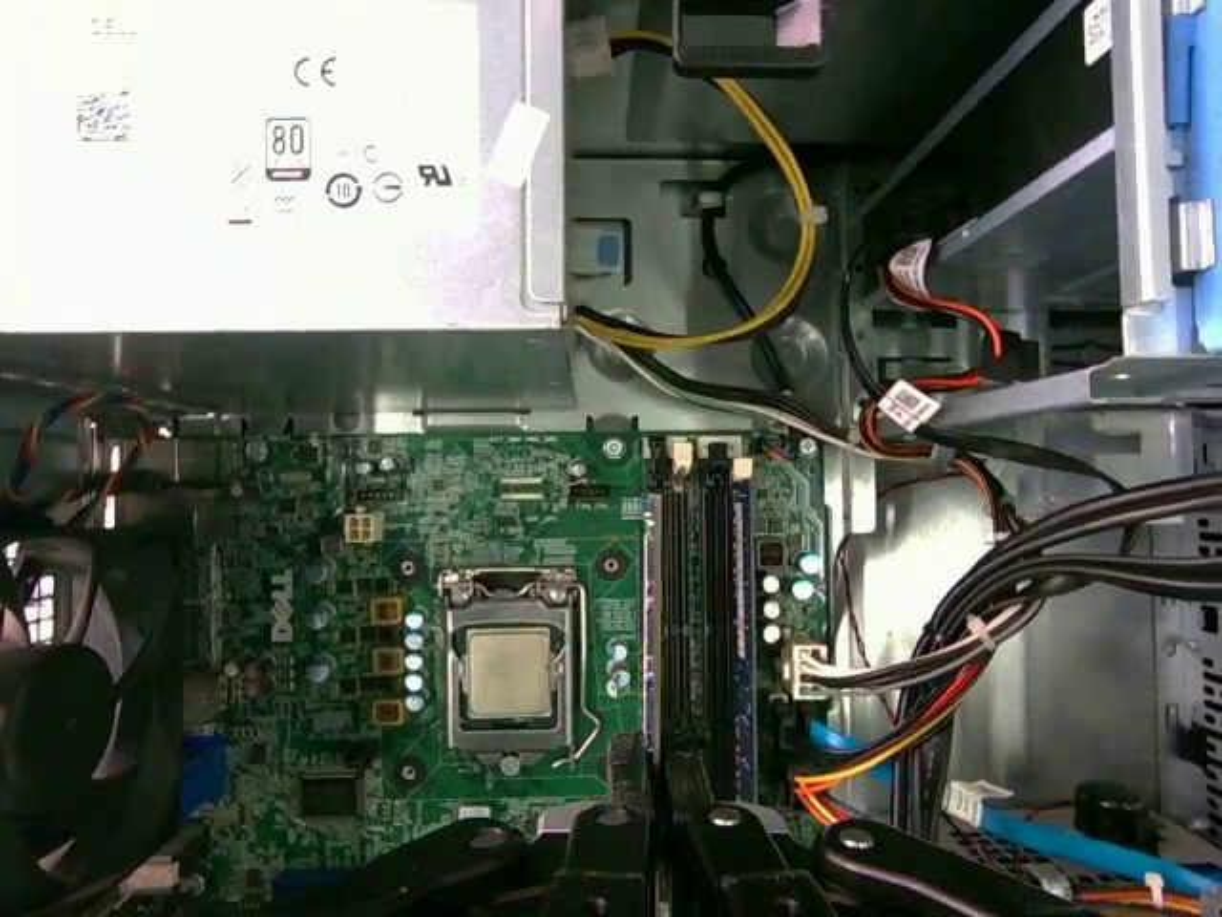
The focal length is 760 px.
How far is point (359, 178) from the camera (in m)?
0.141
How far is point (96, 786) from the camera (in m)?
0.201
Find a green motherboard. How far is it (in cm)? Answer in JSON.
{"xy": [434, 619], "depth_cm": 27.9}
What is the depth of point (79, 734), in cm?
18.3
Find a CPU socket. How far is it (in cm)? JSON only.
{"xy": [510, 619], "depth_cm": 27.5}
